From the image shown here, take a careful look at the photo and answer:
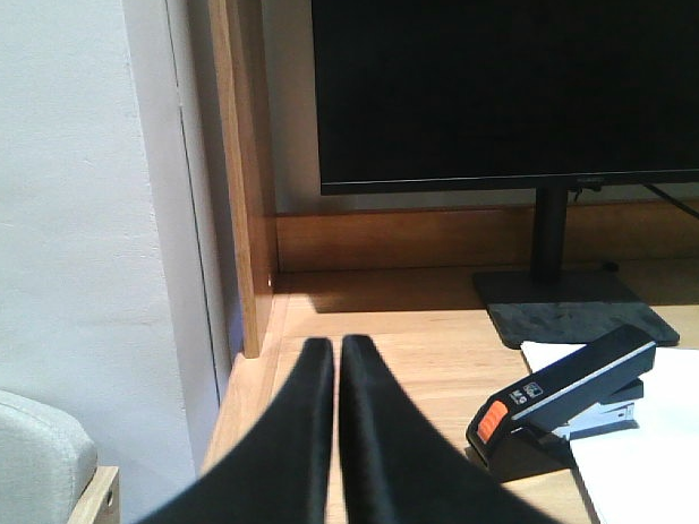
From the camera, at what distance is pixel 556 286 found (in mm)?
688

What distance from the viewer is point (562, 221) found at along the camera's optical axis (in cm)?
67.4

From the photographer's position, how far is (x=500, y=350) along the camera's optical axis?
578 millimetres

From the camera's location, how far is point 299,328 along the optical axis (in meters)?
0.633

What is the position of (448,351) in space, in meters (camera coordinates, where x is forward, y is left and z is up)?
(0.579, -0.101, -0.092)

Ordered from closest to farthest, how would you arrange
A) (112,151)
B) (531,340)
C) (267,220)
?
(112,151) → (531,340) → (267,220)

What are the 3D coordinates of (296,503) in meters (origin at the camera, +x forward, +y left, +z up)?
(0.063, 0.006, -0.027)

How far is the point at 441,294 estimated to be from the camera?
69.9 cm

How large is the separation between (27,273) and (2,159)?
112mm

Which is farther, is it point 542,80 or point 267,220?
point 267,220

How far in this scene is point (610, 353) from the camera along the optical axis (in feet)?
1.384

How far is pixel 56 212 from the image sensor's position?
512 millimetres

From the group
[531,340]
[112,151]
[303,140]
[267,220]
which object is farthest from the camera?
[303,140]

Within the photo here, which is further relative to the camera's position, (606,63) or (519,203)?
(519,203)

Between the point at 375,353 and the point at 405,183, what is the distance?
470 millimetres

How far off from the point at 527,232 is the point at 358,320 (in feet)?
0.921

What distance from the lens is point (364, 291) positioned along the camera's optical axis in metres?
0.720

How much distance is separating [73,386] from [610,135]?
0.599 m

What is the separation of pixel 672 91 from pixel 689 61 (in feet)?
0.096

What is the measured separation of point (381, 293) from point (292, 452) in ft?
2.092

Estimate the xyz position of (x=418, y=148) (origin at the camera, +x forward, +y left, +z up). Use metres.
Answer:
(0.552, -0.068, 0.112)

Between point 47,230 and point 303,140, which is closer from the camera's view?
point 47,230

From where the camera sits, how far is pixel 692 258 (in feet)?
2.547
